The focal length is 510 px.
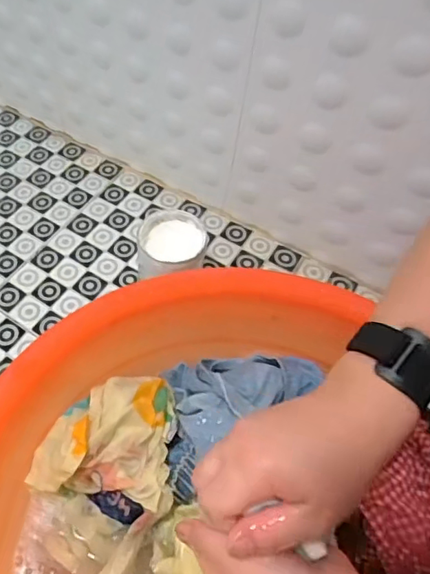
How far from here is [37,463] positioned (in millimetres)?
456

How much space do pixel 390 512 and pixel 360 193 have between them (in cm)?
30.9

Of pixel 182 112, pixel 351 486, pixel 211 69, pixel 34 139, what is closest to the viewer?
pixel 351 486

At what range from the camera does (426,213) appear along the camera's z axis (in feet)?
1.806

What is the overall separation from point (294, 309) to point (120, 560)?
0.267m

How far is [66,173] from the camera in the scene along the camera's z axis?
731mm

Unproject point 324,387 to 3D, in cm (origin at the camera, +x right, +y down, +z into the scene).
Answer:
(6.7, 6.2, 35.1)

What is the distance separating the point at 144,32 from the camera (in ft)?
1.816

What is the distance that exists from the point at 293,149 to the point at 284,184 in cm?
5.3

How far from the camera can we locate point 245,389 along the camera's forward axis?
48.5 cm

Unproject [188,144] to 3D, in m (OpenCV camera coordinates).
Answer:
(-0.036, -0.187, 0.653)

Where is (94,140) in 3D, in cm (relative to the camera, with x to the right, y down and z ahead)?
(-18.2, -22.2, 73.2)

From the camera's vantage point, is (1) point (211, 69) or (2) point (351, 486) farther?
(1) point (211, 69)

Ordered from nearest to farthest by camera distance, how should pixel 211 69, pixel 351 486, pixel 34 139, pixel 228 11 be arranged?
pixel 351 486
pixel 228 11
pixel 211 69
pixel 34 139

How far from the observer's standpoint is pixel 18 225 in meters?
0.674

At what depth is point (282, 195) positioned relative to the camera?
25.02 inches

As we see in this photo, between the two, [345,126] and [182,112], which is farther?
[182,112]

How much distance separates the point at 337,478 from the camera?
0.314 meters

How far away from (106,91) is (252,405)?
44.2 cm

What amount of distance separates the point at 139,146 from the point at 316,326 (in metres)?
0.355

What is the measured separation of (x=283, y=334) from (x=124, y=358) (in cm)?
16.0

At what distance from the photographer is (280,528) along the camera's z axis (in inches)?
12.19
